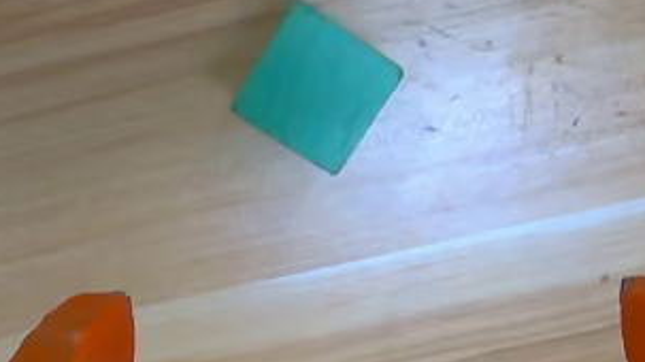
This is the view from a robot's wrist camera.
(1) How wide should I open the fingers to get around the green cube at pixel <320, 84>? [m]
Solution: 0.040 m
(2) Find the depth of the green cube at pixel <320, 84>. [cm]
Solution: 26.0 cm
